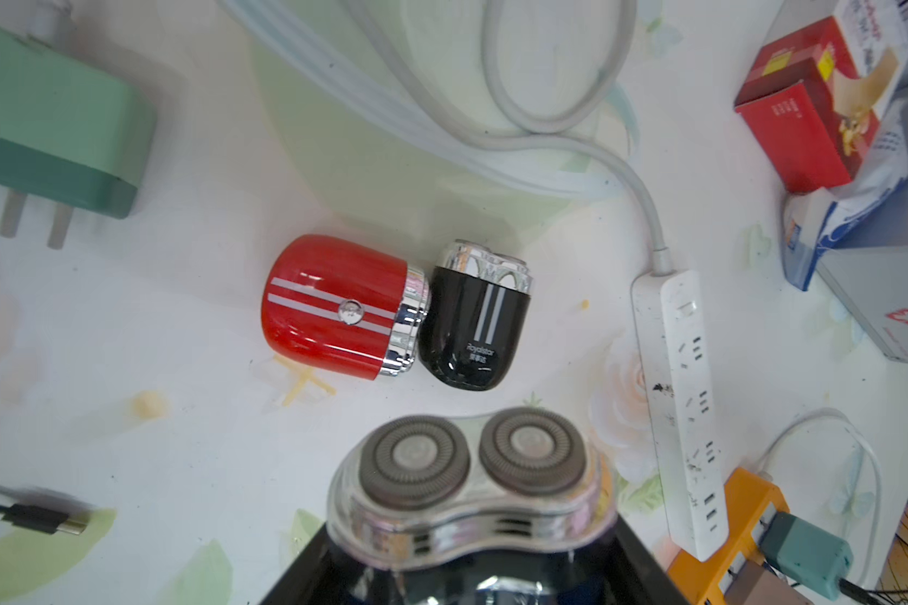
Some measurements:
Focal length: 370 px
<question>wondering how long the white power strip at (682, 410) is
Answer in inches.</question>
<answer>8.7</answer>
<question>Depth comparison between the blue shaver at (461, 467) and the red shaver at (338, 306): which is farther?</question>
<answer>red shaver</answer>
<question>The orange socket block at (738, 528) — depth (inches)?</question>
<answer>12.2</answer>
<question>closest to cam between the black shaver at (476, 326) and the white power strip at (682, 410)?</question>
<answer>black shaver</answer>
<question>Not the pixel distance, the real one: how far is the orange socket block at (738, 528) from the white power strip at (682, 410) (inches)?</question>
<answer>5.3</answer>
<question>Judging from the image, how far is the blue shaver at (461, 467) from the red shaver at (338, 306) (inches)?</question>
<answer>4.3</answer>
